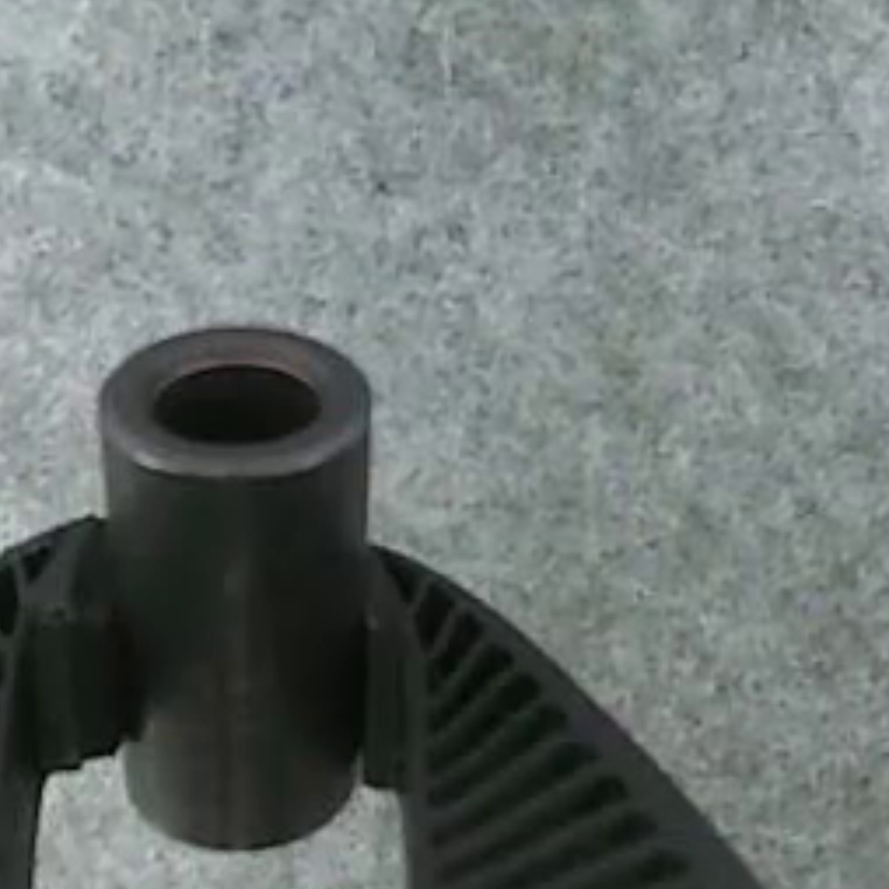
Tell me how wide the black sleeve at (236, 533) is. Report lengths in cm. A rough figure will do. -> 2
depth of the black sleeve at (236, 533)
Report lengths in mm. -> 113
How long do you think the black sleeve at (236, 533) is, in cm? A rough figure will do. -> 4
